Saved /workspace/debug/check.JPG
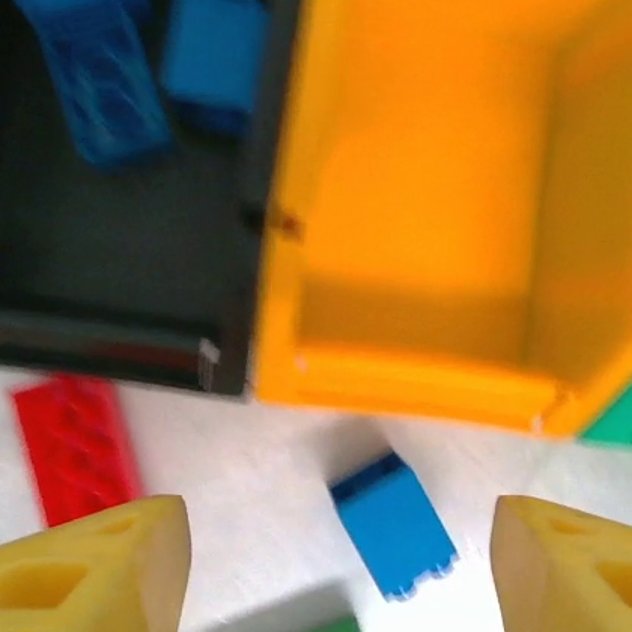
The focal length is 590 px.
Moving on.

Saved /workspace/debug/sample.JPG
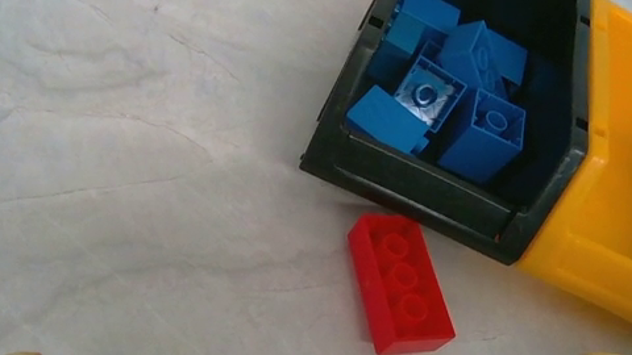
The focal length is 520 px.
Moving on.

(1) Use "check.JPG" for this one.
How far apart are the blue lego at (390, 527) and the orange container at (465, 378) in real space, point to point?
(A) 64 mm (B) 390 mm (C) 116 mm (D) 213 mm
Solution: A
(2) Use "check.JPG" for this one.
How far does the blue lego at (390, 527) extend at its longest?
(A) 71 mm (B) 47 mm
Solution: B
